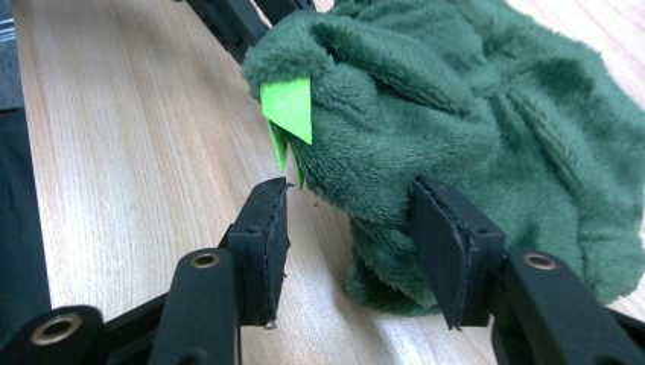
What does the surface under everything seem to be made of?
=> It looks like light wood or a wood-grain laminate.
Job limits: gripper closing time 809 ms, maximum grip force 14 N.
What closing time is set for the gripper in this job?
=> 809 ms
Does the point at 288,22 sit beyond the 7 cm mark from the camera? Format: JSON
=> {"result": true}
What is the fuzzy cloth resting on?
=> On a wood-grain tabletop
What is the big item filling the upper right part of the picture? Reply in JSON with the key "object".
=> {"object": "fuzzy dark green cloth"}
